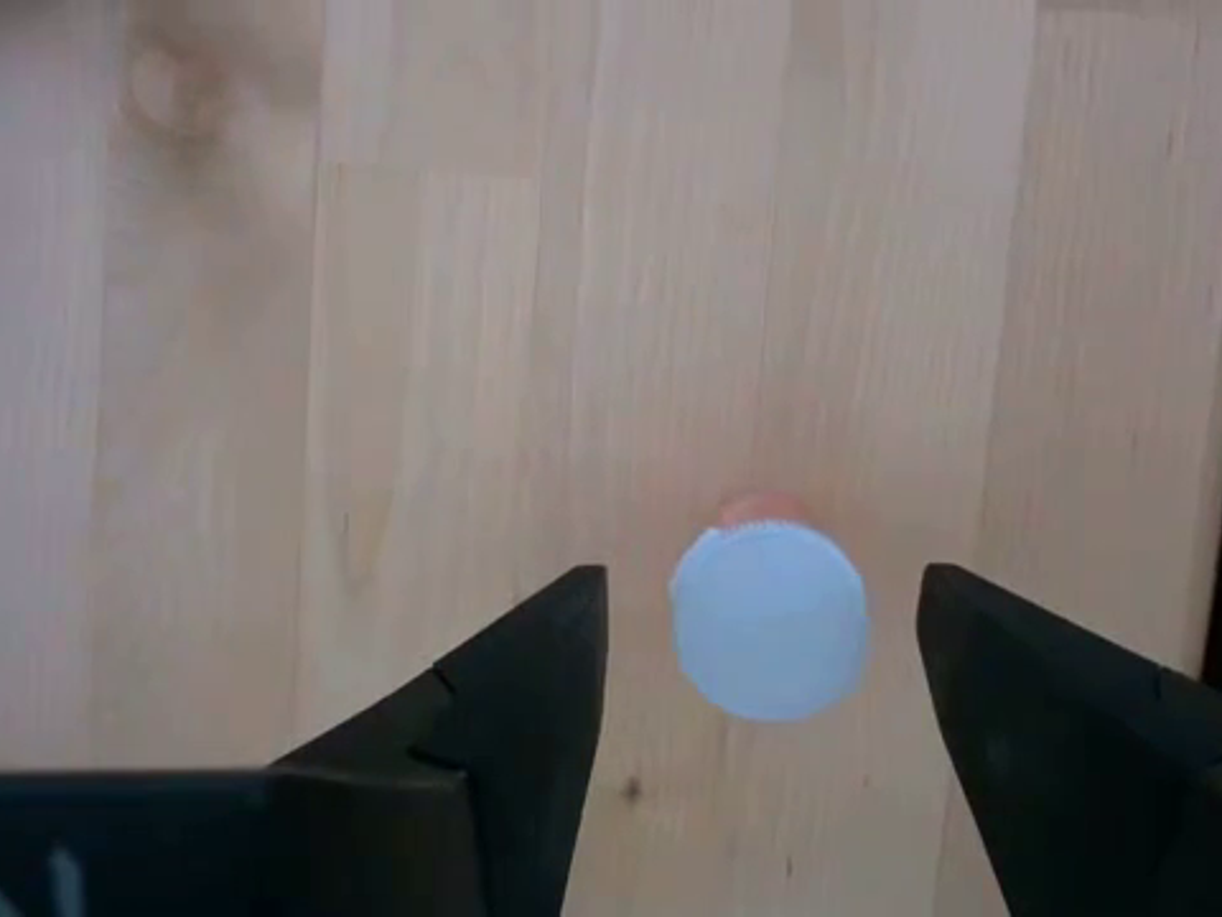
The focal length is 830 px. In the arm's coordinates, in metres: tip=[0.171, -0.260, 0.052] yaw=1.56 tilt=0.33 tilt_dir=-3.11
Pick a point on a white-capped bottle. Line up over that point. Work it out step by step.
White-capped bottle: at (770, 620)
Spot straight below the gripper: (760, 610)
Error right in the image ≈ 0.001 m
Error up in the image ≈ -0.001 m
Image right, in the arm's axes = (cos(yaw), sin(yaw)) = (cos(1.56), sin(1.56)) = (0.011, 1.000)
Image up, in the arm's axes = (-sin(yaw), cos(yaw)) = (-1.000, 0.011)
Move = error right × image right + error up × image up = 0.001 × (0.011, 1.000) + (-0.001) × (-1.000, 0.011) = (0.001, 0.001) m
New position = tip + move = (0.171, -0.260) + (0.001, 0.001) = (0.172, -0.259) m
Length of the move = √(0.001² + 0.001²) = 0.001 m
Already lined up (within 0.02 m)? 0.001 < 0.02, so yes
